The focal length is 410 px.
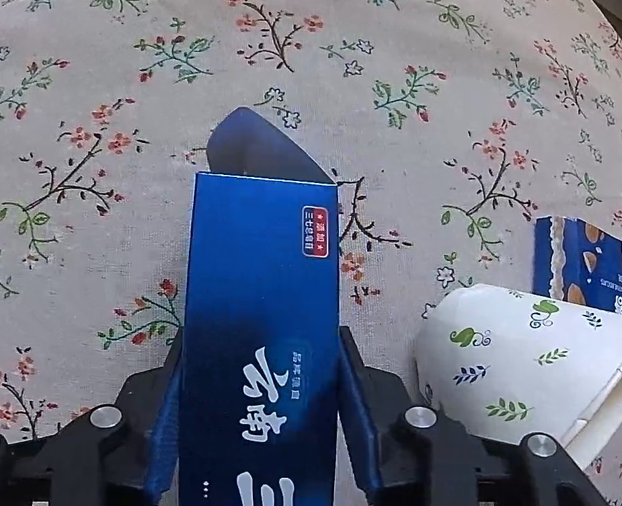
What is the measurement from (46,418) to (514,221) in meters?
0.231

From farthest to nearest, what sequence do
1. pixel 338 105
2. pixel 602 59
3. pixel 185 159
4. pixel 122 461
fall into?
1. pixel 602 59
2. pixel 338 105
3. pixel 185 159
4. pixel 122 461

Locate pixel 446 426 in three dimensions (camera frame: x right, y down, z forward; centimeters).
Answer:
(2.9, 3.6, 7.9)

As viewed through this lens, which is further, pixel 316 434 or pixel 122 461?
pixel 316 434

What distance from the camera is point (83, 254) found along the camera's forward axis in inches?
5.93

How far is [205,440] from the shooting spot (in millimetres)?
93

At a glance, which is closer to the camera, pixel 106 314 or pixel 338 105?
pixel 106 314

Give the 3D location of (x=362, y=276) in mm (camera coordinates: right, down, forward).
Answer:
(21, 10, 170)

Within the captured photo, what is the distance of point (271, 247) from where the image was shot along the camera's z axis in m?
0.107

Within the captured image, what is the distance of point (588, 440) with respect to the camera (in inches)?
3.50

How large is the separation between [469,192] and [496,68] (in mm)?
94

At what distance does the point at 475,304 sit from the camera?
150 mm

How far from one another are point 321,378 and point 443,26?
0.703 feet

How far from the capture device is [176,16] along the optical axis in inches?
7.24

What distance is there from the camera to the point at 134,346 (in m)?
0.146

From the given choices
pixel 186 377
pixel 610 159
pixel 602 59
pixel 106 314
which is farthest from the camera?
pixel 602 59

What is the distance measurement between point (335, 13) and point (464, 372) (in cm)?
18.9

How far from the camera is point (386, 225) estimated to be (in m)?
0.178

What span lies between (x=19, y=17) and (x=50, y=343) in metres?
0.191

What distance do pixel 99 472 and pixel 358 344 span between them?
118 millimetres

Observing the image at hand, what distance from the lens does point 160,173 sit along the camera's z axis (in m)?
0.165

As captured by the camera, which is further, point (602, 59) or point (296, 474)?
point (602, 59)

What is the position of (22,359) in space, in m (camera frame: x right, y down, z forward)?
(-0.115, 0.045, 0.135)
